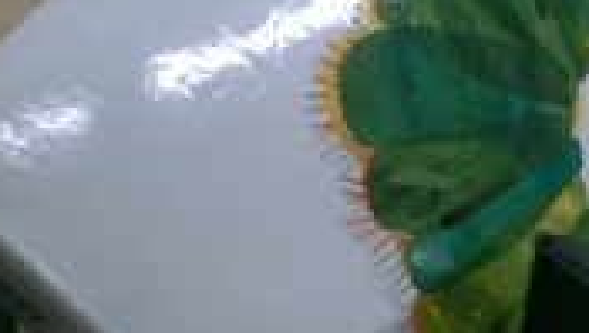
I need to know which is nearer the camera, the surface at (456, 173) or the surface at (523, 38).
The surface at (456, 173).
distance from camera to the surface at (358, 139) in centimeters?
8.5 centimeters.
I need to know which is nearer the camera, the surface at (526, 68) or the surface at (375, 213).
The surface at (375, 213).
